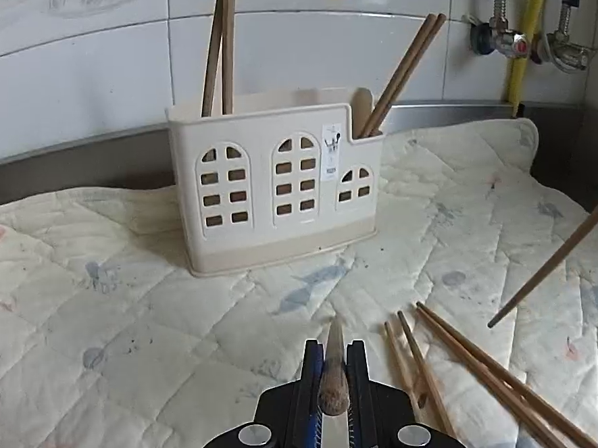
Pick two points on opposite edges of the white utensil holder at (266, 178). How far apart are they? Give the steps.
Physical size ≈ 15.7 cm
Edge pixels: (268, 92), (294, 257)
Size in pixels = √((294 - 268)² + (257 - 92)²) = 167 px
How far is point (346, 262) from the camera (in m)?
0.384
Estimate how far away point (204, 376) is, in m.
0.262
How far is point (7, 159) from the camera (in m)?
0.323
